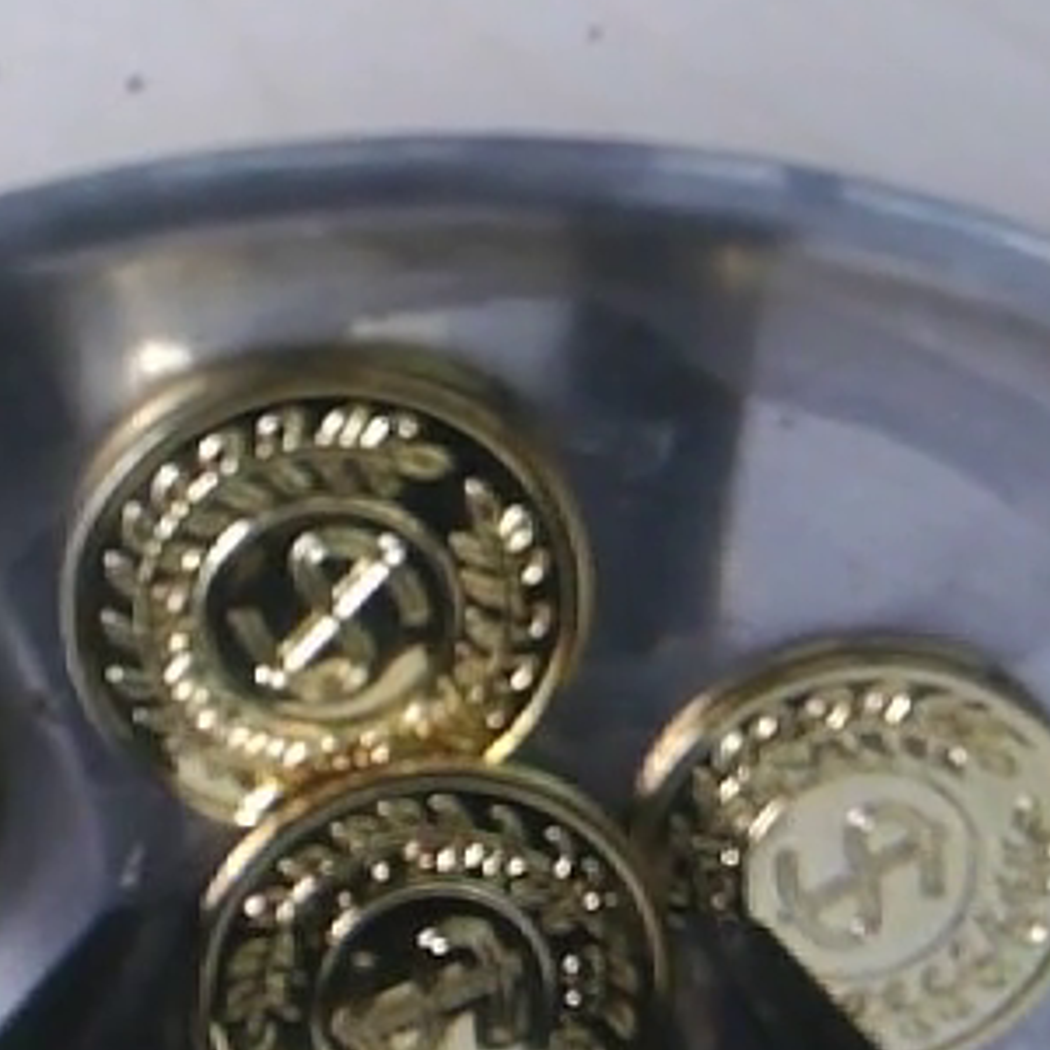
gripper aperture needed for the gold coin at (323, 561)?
1.4 in

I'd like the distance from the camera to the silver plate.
4.5 in

